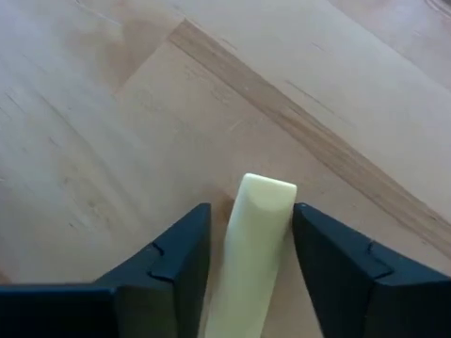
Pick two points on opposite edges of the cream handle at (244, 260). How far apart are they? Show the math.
Physical span ≈ 1.6 cm
Edge pixels: (223, 255), (278, 269)
Span in pixels = √((278 − 223)² + (269 − 255)²) = 57 px
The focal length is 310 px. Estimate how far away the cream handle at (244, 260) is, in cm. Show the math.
Depth = focal length × physical span ÷ span in pixels = 310 × 1.6 ÷ 57 = 8.7 cm
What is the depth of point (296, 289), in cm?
9.1
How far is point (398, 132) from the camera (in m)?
0.103
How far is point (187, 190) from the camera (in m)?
0.097
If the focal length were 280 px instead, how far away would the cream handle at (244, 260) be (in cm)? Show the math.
Depth = focal length × physical span ÷ span in pixels = 280 × 1.6 ÷ 57 = 7.9 cm
